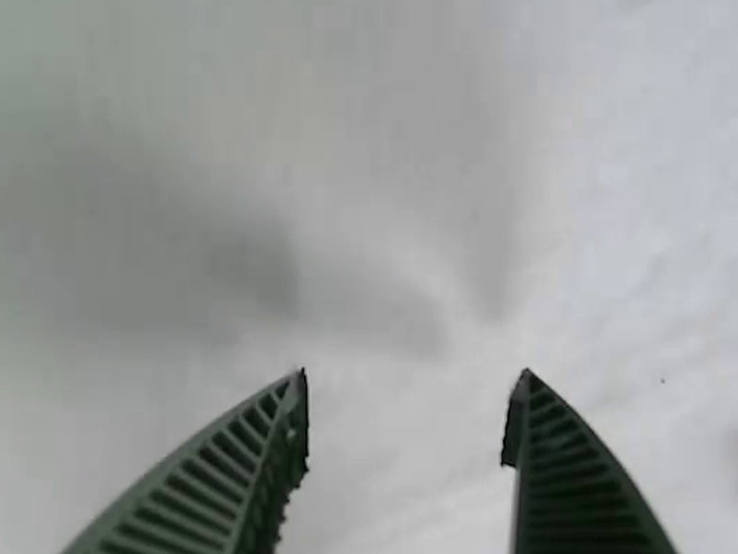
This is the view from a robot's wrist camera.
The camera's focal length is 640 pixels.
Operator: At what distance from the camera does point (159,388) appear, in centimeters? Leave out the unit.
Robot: 13.9
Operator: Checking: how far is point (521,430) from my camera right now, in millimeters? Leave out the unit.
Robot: 108
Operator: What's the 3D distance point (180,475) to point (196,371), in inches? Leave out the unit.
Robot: 1.8
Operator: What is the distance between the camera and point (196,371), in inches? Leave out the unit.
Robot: 5.4
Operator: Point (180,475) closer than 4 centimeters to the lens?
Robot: nope
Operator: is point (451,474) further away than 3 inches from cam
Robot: yep
